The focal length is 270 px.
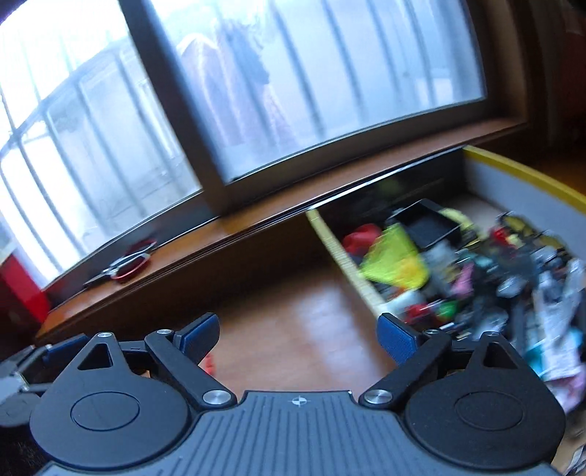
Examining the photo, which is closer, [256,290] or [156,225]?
[256,290]

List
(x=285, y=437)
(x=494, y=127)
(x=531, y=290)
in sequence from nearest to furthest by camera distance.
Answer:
(x=285, y=437)
(x=531, y=290)
(x=494, y=127)

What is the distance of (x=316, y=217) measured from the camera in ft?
1.169

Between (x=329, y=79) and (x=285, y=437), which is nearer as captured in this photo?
(x=285, y=437)

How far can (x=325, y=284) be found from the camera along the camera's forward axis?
15.30 inches

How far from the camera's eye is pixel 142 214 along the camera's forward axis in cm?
58.7

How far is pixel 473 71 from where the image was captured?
450 mm

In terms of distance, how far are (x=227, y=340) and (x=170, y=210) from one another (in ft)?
0.969

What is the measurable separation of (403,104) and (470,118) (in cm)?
17.2

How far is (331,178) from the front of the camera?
441mm

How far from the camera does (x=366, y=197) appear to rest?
0.406 metres

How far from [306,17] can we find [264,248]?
0.440m

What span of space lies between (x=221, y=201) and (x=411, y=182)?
335mm

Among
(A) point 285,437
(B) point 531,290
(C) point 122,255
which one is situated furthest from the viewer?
(C) point 122,255

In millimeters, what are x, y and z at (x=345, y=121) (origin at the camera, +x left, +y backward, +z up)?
(-93, -492, 261)

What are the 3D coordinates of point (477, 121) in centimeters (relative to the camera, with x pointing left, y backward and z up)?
(-39.9, -46.4, 29.4)

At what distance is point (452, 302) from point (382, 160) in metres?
0.304

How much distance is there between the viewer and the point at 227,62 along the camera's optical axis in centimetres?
38.9

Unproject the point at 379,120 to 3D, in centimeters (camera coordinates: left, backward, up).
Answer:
(-16.5, -49.8, 27.3)

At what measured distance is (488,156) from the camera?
35.8cm

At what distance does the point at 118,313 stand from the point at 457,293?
20.71 inches

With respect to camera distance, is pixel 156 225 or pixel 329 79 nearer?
pixel 329 79

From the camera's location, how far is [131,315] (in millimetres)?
430
